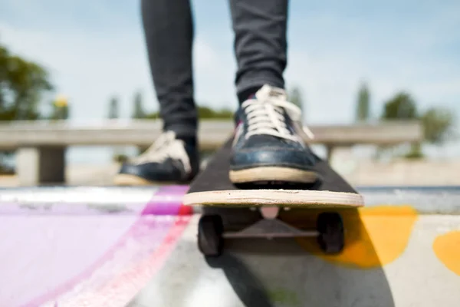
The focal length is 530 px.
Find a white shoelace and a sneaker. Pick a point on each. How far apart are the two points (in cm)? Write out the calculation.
White shoelace: at (272, 115), depth ≈ 71.9 cm
Sneaker: at (271, 142), depth ≈ 67.5 cm
Difference across the image ≈ 3.7 cm
Depth difference = 71.9 - 67.5 = 4.4 cm
Distance = sqrt(difference across the image^2 + depth difference^2) = sqrt(3.7^2 + 4.4^2) = 5.7 cm
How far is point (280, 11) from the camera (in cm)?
76.7
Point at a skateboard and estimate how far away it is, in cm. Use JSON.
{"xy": [266, 206], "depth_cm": 64.8}
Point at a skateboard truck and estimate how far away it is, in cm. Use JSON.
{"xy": [270, 231], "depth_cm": 67.2}
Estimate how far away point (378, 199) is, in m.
0.696
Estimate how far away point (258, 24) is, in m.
0.769
